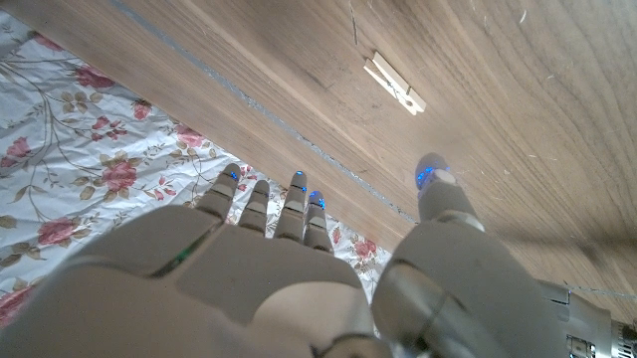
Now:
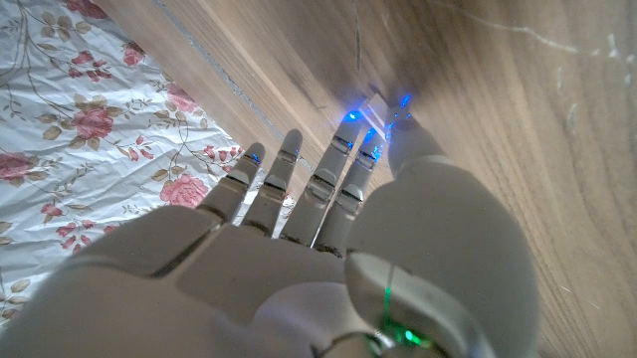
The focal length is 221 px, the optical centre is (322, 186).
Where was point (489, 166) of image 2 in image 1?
[455, 78]
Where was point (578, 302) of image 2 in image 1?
[544, 163]
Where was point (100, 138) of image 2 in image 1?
[128, 187]
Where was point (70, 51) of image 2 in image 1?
[89, 119]
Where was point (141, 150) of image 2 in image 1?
[165, 189]
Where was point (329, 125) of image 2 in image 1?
[337, 99]
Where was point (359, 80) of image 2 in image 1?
[358, 51]
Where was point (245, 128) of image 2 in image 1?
[255, 140]
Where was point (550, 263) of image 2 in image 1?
[515, 137]
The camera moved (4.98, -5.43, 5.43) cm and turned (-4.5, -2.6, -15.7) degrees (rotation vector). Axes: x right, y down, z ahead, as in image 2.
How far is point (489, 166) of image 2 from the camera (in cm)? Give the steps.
Same point in image 1: (455, 78)
Lens distortion: small, but non-square pixels can throw off triangulation
Estimated depth ≈ 12.3 cm
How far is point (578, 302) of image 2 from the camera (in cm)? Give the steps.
Same point in image 1: (544, 163)
Lens distortion: small, but non-square pixels can throw off triangulation
Estimated depth ≈ 16.2 cm
